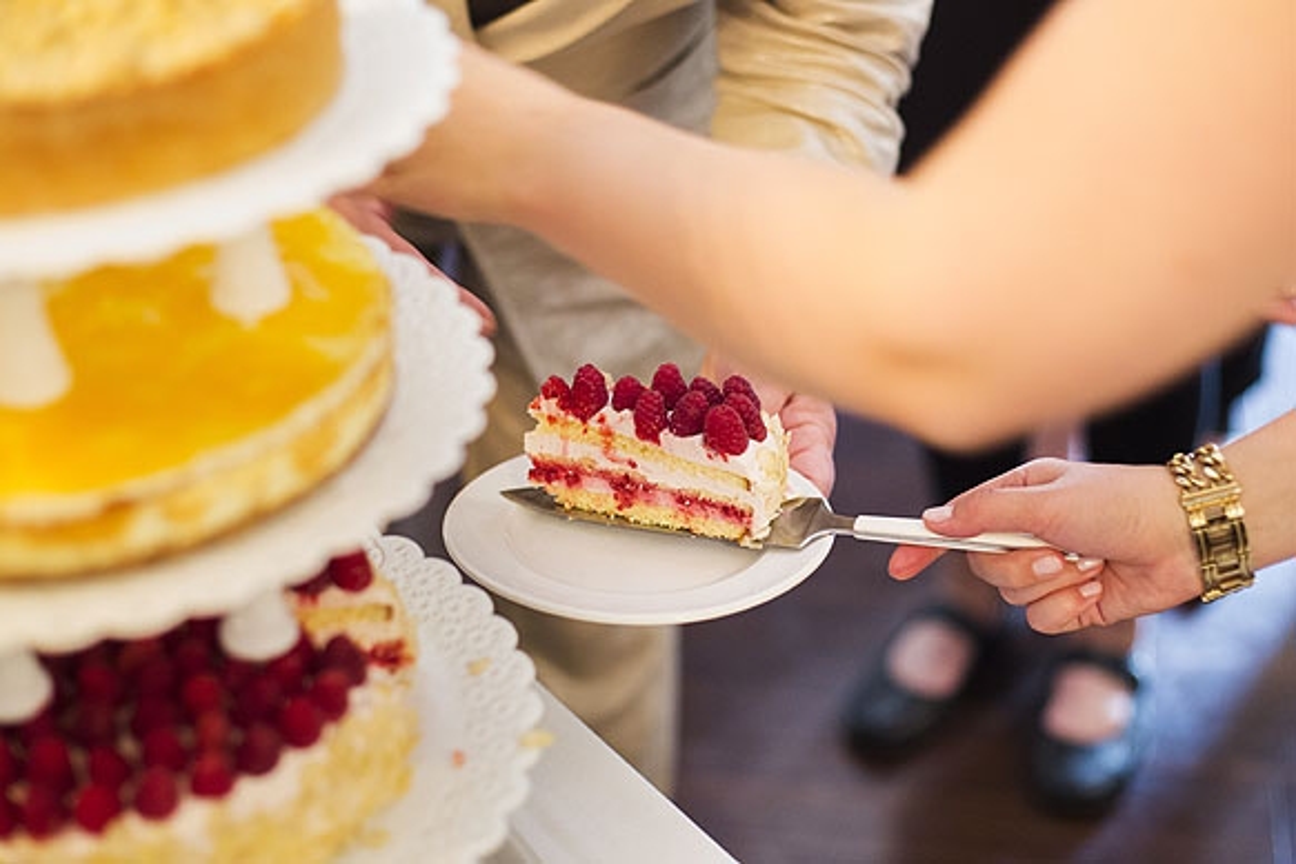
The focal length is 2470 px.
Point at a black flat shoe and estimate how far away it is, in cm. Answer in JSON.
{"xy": [901, 707], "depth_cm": 176.0}
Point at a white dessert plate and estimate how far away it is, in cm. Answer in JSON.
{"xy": [612, 563], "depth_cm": 113.8}
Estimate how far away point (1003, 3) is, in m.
1.72
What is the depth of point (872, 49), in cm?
128.4
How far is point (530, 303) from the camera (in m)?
1.33
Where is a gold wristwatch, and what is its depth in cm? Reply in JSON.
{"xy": [1214, 520], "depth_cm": 113.3}
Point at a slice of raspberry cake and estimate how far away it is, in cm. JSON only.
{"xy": [661, 451], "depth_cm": 125.2}
